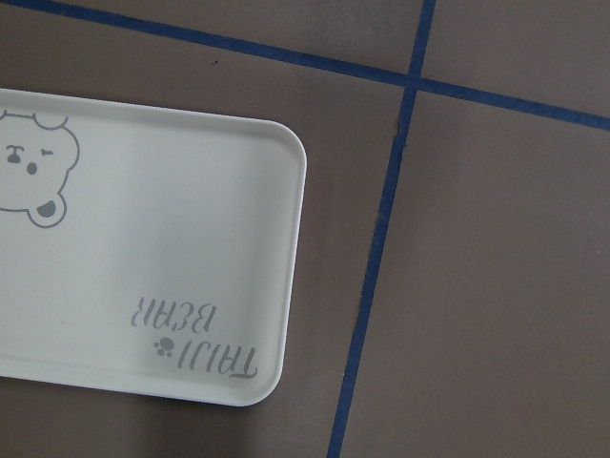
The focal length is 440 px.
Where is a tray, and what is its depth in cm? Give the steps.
Position in the image: (149, 218)
Edge pixels: (121, 391), (155, 107)
Size in pixels = sqrt((155 - 121)^2 + (391 - 107)^2) = 286 px
Actual size: about 22.6 cm
Distance from the camera = focal length * actual size / size in pixels = 440 * 22.6 / 286 = 34.8 cm
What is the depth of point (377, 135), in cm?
35.6
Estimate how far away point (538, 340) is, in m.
0.357
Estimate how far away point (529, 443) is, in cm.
35.6
